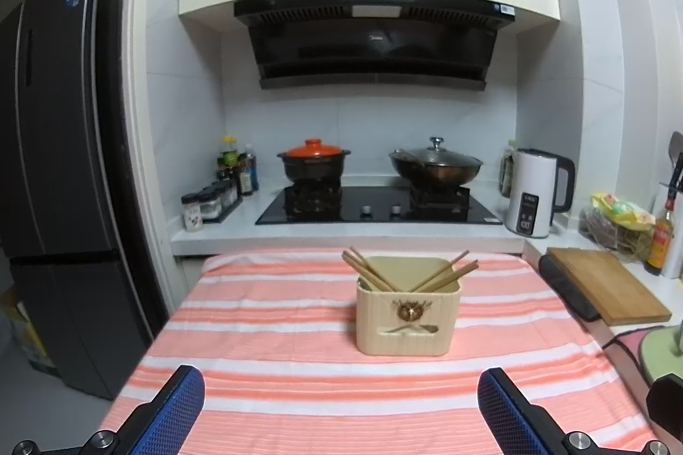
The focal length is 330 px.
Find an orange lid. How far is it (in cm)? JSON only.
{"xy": [310, 148], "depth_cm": 101.5}
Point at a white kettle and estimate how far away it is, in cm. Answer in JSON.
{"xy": [532, 208], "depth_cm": 77.7}
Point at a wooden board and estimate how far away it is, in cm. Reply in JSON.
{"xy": [617, 294], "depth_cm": 49.9}
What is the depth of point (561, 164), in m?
0.715
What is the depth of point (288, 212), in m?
1.027
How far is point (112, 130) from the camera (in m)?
0.643
